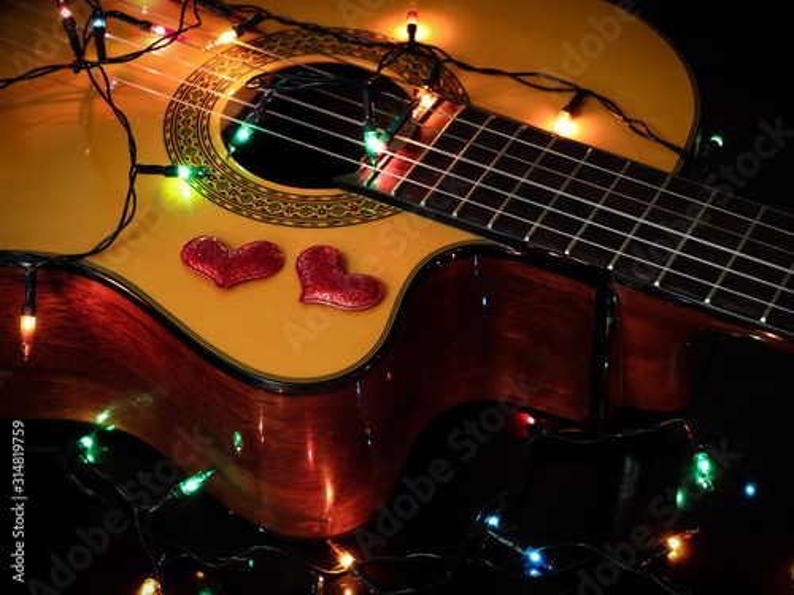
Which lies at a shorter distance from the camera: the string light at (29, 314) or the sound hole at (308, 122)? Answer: The string light, it seems.
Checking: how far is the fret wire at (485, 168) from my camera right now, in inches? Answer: Roughly 24.2 inches from the viewpoint.
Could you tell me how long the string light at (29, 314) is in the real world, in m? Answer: Roughly 0.040 meters.
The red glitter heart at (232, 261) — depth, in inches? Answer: Maybe 23.1 inches.
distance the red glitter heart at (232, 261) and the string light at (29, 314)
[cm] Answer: Best guess: 8.9 centimeters.
